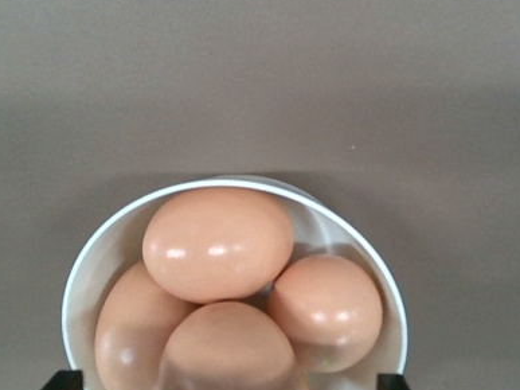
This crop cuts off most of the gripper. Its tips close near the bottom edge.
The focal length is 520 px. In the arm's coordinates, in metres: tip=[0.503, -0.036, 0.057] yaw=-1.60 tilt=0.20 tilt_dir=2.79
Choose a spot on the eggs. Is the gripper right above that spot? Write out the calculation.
Eggs: at (227, 389)
Where the gripper would land: (234, 386)
Gap right in the image ~ 0.000 m
Gap up in the image ~ 0.008 m
Image right, in the arm's axes = (cos(yaw), sin(yaw)) = (cos(-1.60), sin(-1.60)) = (-0.029, -1.000)
Image up, in the arm's axes = (-sin(yaw), cos(yaw)) = (1.000, -0.029)
Move = gap right * image right + gap up * image up = 0.000 * (-0.029, -1.000) + 0.008 * (1.000, -0.029) = (0.008, 0.000) m
Target = tip + move = (0.503, -0.036) + (0.008, 0.000) = (0.511, -0.036) m
Length of the move = sqrt(0.008**2 + 0.000**2) = 0.008 m
Lined up (within 0.02 m)? 0.008 < 0.02, so yes
